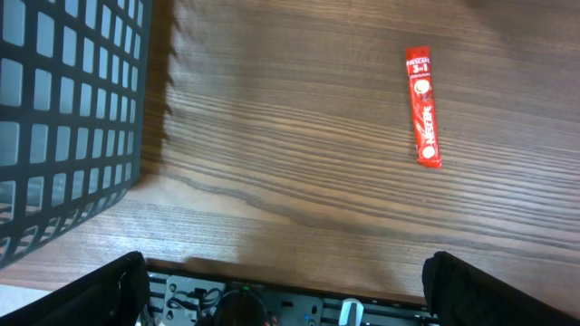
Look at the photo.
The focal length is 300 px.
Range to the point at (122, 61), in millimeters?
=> Seen from the camera, the point at (122, 61) lies at a depth of 301 millimeters.
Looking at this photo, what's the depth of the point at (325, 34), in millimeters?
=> In this image, the depth of the point at (325, 34) is roughly 374 millimeters.
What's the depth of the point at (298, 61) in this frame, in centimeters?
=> The camera is separated from the point at (298, 61) by 38 centimeters.
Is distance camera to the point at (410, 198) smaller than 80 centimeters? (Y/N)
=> Y.
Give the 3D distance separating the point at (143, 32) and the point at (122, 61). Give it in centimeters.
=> The point at (143, 32) and the point at (122, 61) are 6 centimeters apart.
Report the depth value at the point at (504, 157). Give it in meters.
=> The point at (504, 157) sits 0.38 meters from the camera.
